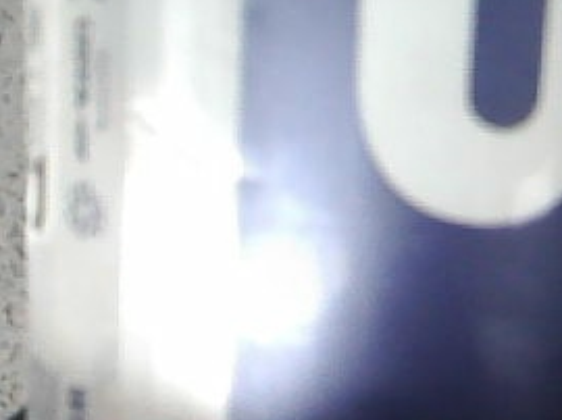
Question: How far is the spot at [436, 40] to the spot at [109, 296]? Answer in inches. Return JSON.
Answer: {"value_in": 1.3}

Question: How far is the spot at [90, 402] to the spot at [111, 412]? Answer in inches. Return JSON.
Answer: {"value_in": 0.1}

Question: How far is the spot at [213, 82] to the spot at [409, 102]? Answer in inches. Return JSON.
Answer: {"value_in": 0.6}

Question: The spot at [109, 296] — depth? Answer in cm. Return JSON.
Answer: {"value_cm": 8.6}

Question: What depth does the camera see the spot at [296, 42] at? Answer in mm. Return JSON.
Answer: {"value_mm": 77}

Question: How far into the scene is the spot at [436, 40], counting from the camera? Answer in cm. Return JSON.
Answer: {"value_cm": 7.6}

